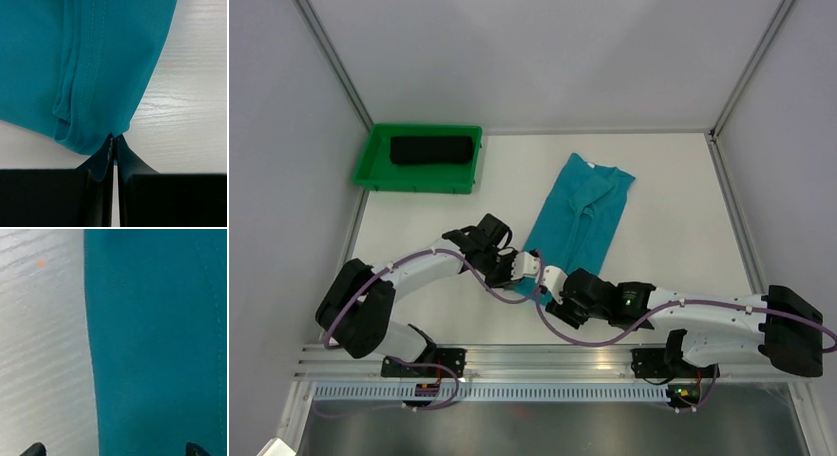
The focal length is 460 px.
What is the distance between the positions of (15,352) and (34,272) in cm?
3.6

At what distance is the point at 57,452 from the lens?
205mm

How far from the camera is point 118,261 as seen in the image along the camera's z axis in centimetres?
20.3

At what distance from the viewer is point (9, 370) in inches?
7.98

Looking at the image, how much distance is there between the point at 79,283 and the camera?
20.4cm

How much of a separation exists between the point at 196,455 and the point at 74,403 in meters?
0.084

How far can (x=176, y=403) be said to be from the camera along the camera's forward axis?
7.96 inches

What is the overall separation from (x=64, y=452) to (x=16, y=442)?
0.022 meters

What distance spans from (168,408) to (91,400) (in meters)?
0.035

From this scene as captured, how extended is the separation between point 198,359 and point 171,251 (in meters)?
0.049

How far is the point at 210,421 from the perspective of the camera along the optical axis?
0.665 ft

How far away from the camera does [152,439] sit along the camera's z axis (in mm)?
203

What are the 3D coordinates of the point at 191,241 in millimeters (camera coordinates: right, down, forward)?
(34, -44, 205)

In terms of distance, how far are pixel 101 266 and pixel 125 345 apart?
0.117ft

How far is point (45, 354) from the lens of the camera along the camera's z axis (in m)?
0.204

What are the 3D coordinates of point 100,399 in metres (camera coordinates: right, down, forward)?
(-0.006, 0.026, 0.204)

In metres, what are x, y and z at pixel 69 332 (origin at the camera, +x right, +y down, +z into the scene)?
(-0.020, -0.004, 0.204)

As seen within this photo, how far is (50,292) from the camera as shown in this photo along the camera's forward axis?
0.668 ft
